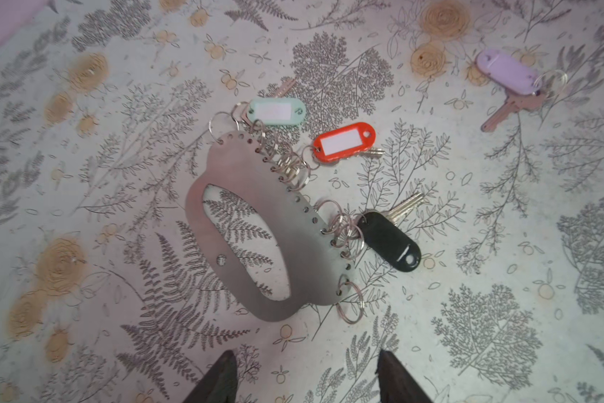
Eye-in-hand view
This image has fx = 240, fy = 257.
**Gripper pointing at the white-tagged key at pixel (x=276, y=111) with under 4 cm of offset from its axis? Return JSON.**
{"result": false}

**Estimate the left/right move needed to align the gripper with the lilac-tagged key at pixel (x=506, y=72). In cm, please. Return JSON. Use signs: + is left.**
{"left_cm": -15.4}

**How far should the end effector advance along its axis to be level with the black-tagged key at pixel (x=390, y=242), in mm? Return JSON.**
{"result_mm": 80}

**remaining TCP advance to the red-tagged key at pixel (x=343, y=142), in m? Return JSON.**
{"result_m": 0.132}

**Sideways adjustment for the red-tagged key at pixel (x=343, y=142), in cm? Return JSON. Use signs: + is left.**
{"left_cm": -2.9}

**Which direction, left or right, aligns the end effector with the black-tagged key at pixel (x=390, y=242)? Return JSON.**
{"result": "right"}

